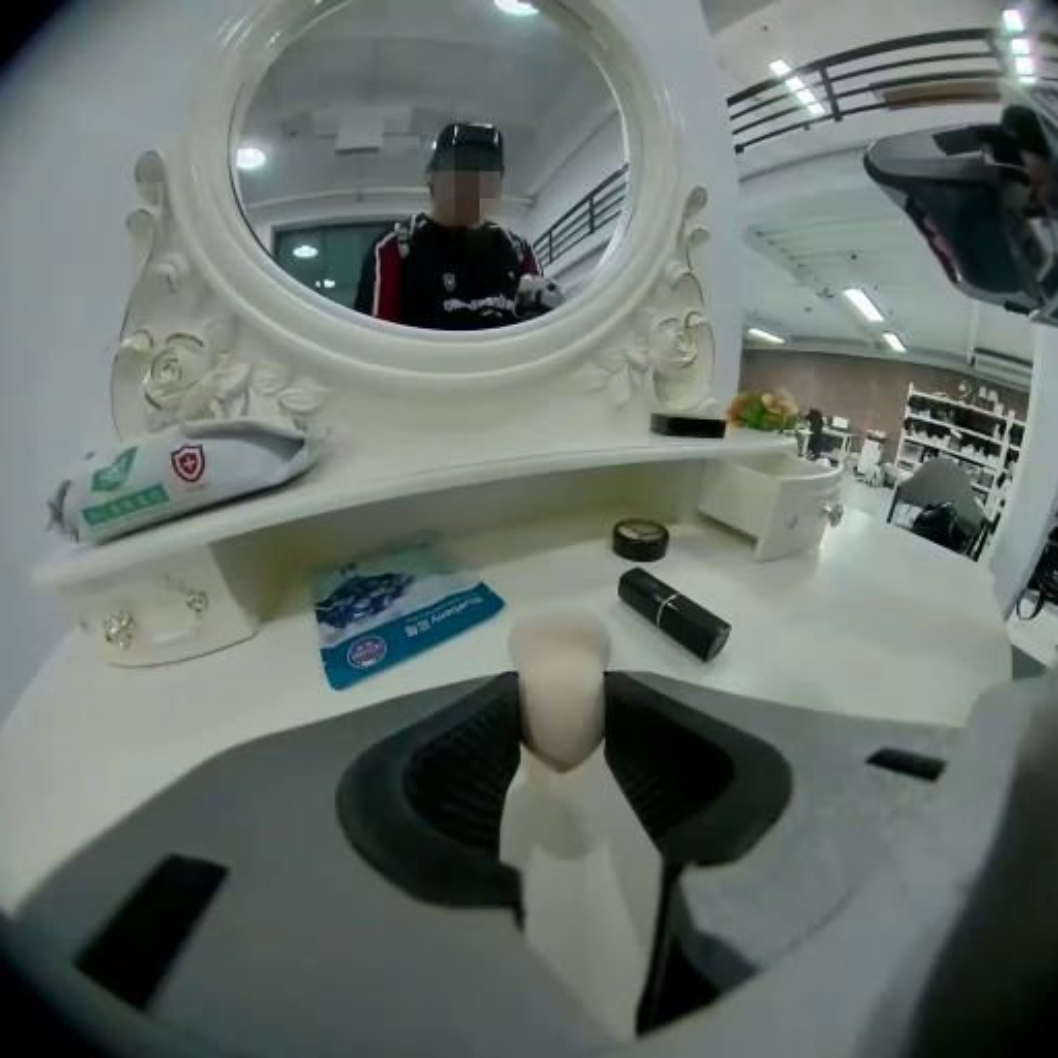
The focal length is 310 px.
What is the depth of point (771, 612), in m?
0.19
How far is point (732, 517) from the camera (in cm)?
27.5
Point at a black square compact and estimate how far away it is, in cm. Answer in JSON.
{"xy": [689, 424], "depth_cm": 27.8}
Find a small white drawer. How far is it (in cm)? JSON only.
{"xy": [778, 503], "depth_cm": 22.1}
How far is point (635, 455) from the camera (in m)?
0.23
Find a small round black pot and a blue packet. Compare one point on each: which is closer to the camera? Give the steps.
Small round black pot: at (643, 540), depth ~ 25.6 cm
Blue packet: at (408, 606), depth ~ 20.0 cm
Depths: 20.0 < 25.6
Closer to the camera: blue packet
